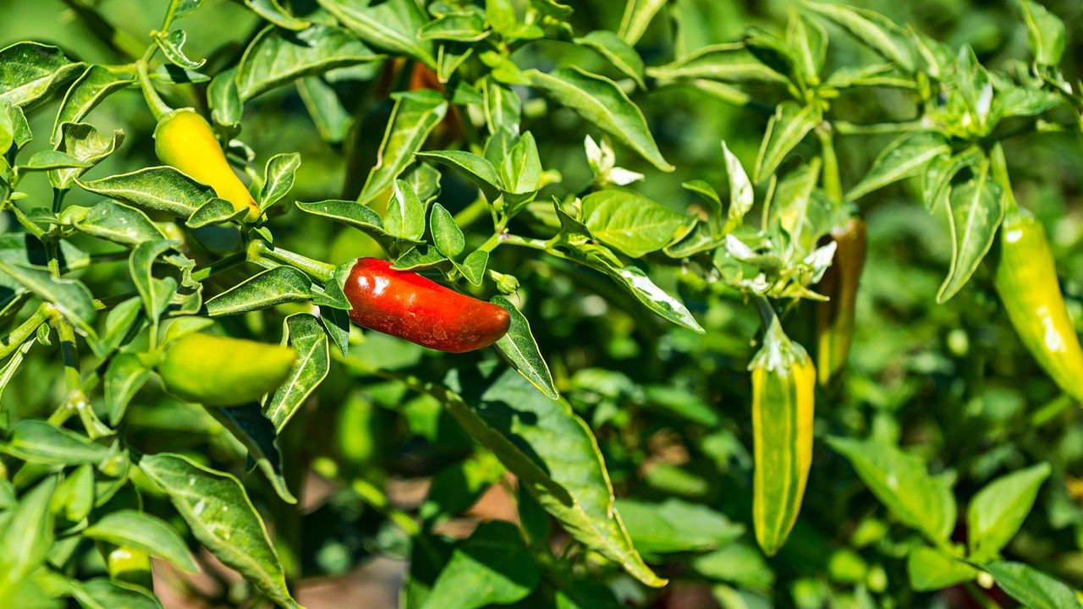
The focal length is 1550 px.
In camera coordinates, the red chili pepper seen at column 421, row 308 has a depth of 45 centimetres.
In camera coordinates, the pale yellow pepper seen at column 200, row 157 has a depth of 47 centimetres.
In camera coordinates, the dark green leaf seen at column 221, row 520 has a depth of 44 centimetres.
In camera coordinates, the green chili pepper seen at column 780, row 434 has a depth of 54 centimetres.
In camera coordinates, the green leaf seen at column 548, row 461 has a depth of 53 centimetres.
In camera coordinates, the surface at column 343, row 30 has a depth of 53 centimetres.
